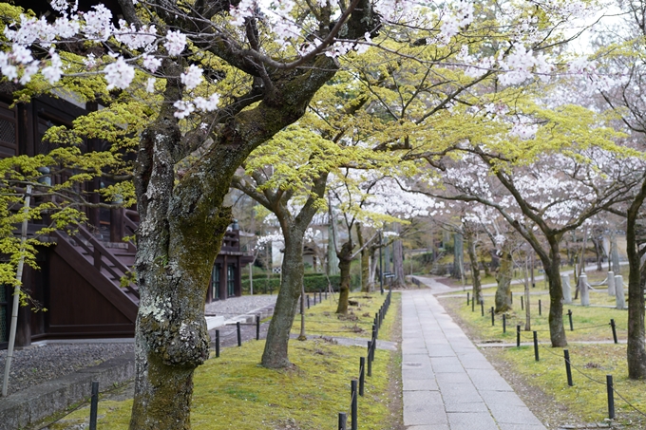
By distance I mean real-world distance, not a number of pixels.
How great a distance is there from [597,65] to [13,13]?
7.67 meters

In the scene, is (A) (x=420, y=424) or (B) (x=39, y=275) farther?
(B) (x=39, y=275)

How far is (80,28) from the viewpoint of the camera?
5152mm

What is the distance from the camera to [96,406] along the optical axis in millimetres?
6254

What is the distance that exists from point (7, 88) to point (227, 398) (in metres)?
6.27

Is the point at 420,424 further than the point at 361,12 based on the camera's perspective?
Yes

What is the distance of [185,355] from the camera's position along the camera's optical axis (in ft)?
16.3

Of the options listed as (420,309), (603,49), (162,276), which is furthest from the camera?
(420,309)

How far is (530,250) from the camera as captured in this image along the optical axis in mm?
22219

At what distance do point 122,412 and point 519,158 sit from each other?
30.9 feet

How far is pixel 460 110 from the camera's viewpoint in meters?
10.9

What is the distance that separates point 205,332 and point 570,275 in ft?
135

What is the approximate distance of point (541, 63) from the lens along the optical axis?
4906mm

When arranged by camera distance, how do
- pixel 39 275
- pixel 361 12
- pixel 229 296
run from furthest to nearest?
1. pixel 229 296
2. pixel 39 275
3. pixel 361 12

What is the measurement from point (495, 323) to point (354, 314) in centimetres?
551

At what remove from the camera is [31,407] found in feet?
24.5

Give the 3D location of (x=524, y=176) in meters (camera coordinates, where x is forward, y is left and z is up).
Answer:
(23.30, -8.64, 1.67)

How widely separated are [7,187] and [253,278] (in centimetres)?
3605

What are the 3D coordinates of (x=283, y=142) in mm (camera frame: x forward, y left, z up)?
(9266, 671, 1230)

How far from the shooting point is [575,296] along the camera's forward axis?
26.6m

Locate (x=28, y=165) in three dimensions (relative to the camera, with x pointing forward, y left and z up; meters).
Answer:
(8.24, 4.45, 0.75)

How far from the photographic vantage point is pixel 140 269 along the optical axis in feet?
17.3

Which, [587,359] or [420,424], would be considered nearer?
[420,424]
